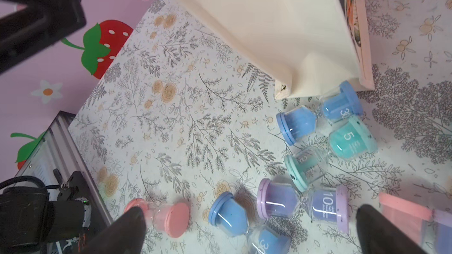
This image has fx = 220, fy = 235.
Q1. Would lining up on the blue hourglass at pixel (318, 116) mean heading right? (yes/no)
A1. yes

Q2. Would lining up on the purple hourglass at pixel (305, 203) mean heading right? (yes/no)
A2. yes

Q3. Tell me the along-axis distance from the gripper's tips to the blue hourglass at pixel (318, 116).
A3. about 18.2 cm

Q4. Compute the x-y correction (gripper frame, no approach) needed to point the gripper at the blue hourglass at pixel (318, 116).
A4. 8.9 cm to the right, then 5.9 cm down

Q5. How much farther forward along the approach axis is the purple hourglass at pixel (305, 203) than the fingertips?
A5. about 11.7 cm

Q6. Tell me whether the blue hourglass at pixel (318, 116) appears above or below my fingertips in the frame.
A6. above

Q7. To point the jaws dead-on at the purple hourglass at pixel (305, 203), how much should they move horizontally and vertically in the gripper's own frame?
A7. 6.6 cm to the right, then 13.4 cm down

